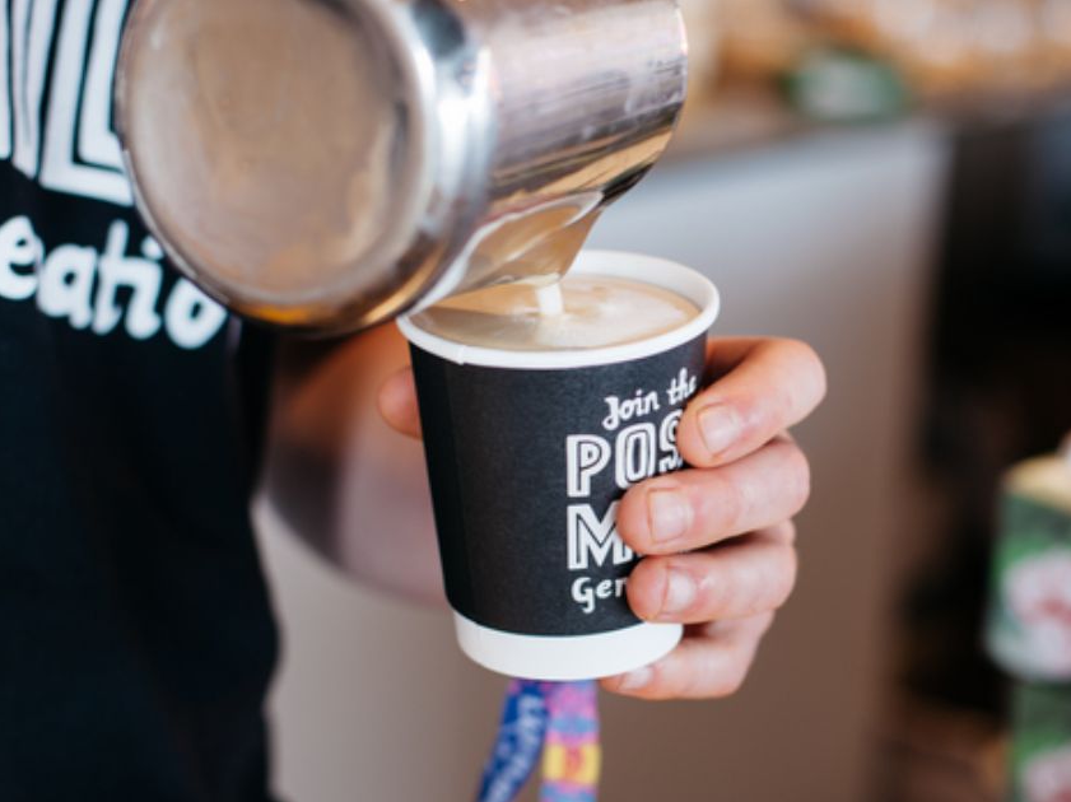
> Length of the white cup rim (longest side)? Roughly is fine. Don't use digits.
Eight centimetres.
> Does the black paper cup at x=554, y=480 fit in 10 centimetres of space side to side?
Yep.
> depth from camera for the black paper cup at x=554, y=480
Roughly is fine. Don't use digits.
Sixty-eight centimetres.
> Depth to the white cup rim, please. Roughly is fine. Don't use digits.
Sixty-six centimetres.
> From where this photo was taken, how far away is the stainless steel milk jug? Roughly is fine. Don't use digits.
Fifty-nine centimetres.
